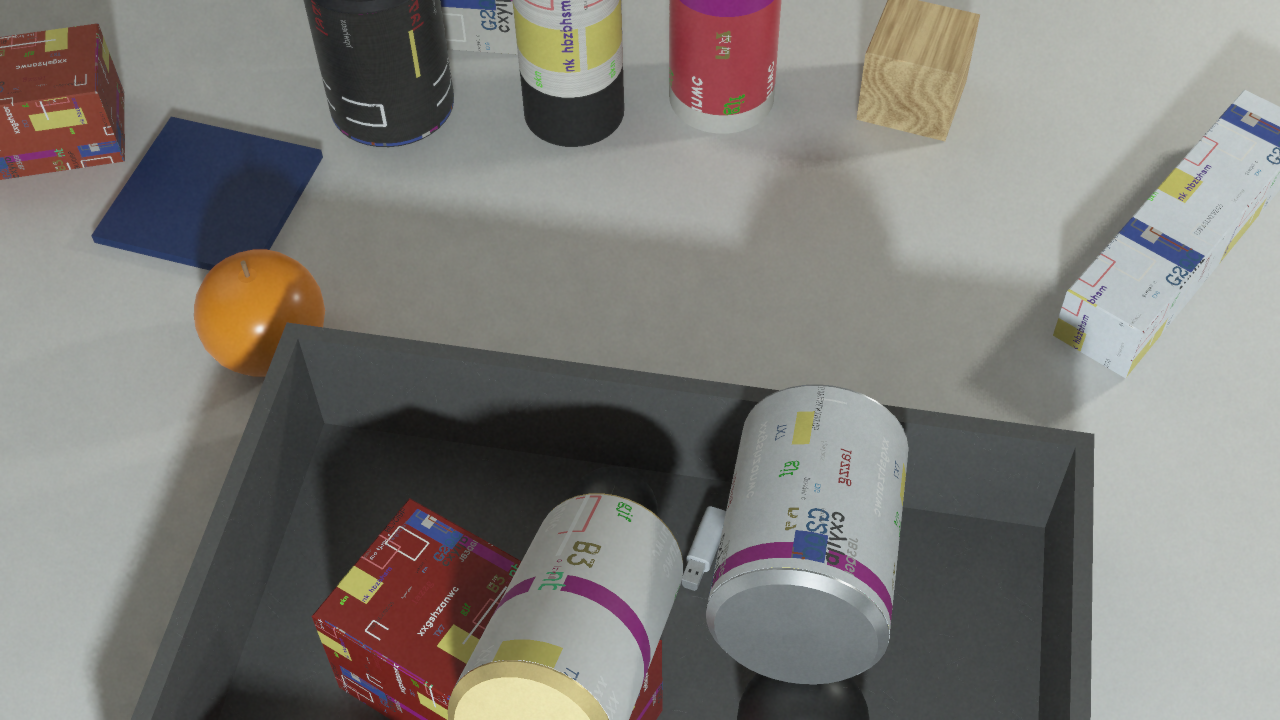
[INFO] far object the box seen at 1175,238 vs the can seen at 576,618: the box
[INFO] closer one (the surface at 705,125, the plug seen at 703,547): the plug seen at 703,547
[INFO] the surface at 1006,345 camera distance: 839mm
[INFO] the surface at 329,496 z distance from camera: 786mm
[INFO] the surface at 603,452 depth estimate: 787mm
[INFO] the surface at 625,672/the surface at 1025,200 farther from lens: the surface at 1025,200
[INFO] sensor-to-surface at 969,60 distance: 933mm
